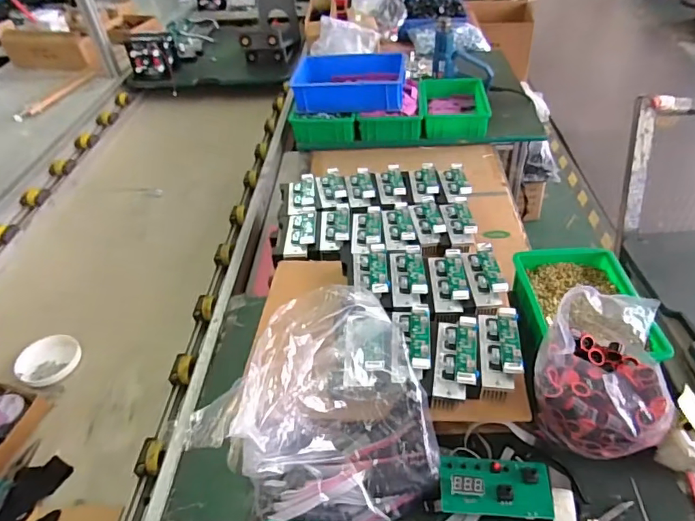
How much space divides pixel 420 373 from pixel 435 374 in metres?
0.020

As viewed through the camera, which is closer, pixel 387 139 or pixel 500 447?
pixel 500 447

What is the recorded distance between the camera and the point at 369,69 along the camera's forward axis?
1361 mm

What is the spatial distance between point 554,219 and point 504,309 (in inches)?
60.29

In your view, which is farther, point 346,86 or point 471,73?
point 471,73

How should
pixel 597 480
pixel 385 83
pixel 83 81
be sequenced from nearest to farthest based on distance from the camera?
pixel 597 480
pixel 385 83
pixel 83 81

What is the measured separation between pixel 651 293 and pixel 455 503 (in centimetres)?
73.7

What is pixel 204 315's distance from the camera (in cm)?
92.2

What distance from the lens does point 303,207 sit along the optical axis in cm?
98.0

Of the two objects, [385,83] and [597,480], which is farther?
[385,83]

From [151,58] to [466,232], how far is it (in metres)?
1.328

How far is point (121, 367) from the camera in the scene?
92.1 centimetres

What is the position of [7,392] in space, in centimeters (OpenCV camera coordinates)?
(-56.4, 21.9, 85.8)

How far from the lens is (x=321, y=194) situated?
1016 millimetres

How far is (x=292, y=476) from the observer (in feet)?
1.893

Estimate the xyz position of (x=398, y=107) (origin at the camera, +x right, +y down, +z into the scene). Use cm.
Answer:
(13.7, -40.2, 125.2)

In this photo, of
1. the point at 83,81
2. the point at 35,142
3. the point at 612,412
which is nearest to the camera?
the point at 612,412

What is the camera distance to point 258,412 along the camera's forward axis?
0.546 metres

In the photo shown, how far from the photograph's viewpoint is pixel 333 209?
96.9cm

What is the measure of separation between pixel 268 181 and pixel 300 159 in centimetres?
17.4

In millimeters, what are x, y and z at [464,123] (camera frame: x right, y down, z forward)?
(314, -367, 1262)

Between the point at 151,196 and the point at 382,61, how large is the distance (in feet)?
2.395

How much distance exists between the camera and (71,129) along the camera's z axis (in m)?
1.504
